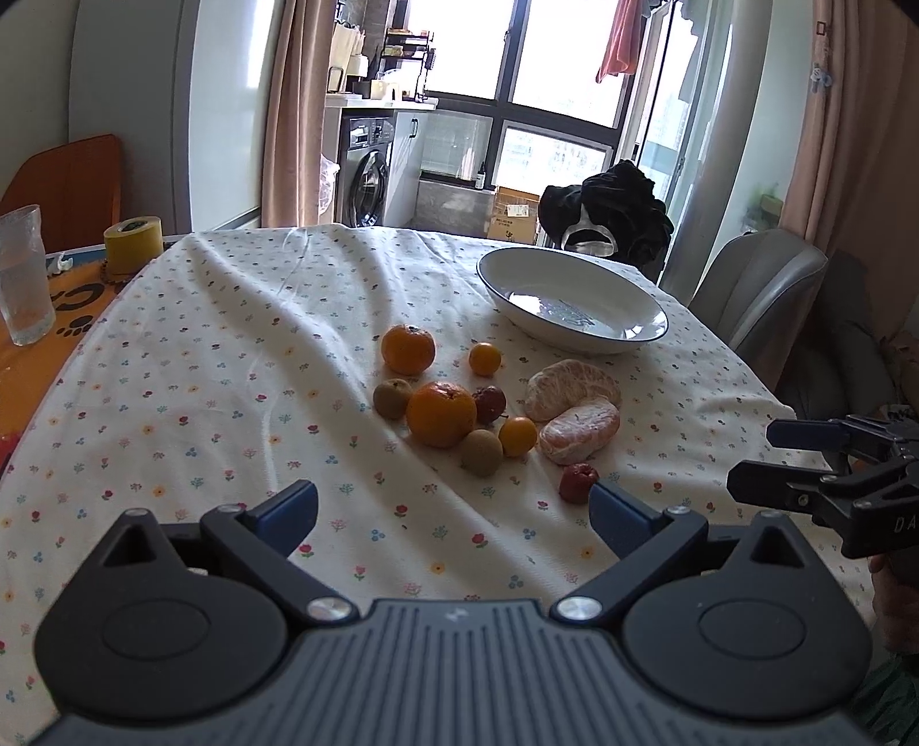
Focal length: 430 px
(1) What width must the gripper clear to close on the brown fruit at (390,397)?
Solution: 23 mm
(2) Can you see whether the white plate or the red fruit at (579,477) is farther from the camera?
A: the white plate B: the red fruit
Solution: A: the white plate
